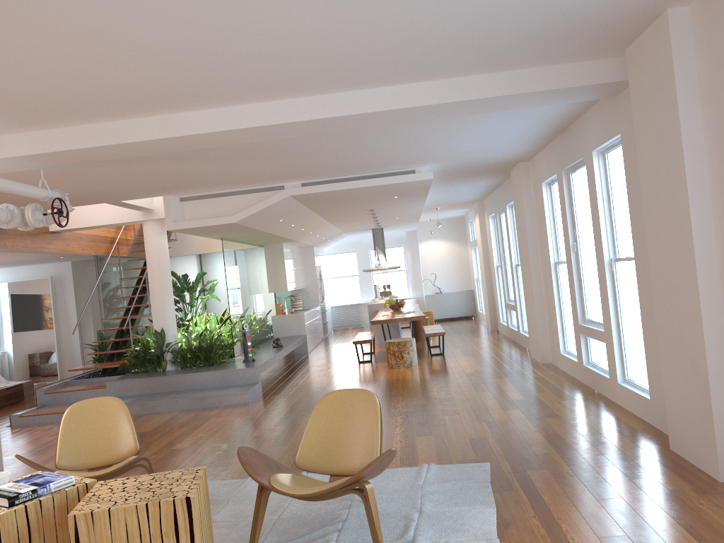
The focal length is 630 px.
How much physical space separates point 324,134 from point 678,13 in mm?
2887

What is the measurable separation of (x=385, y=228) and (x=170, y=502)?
42.4 feet

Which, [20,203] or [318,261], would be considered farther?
[318,261]

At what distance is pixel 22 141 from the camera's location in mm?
4801

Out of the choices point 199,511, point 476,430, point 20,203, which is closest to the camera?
point 199,511

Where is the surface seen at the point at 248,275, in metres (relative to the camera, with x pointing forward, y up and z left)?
(11.27, -0.07, 2.04)

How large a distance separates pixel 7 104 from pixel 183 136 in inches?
46.1

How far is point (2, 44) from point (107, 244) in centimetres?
826

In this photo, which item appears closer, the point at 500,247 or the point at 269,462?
the point at 269,462

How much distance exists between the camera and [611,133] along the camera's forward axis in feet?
17.0

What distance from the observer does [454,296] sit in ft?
54.5

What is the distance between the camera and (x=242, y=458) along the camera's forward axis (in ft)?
11.4

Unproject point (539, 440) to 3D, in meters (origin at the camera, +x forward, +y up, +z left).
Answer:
(4.89, -1.32, -1.38)

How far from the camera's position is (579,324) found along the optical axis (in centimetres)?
678

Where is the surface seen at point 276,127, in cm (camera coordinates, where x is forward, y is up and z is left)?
(479, 110, 66)

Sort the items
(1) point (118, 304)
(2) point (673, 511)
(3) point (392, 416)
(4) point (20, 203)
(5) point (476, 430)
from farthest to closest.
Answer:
(1) point (118, 304)
(4) point (20, 203)
(3) point (392, 416)
(5) point (476, 430)
(2) point (673, 511)

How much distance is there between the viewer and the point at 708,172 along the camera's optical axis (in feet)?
12.0

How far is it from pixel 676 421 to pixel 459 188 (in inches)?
265

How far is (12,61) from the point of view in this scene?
3415 millimetres

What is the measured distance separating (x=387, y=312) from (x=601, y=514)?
330 inches

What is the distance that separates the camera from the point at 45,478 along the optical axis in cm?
324

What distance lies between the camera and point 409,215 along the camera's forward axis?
498 inches

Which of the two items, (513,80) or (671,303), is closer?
(671,303)
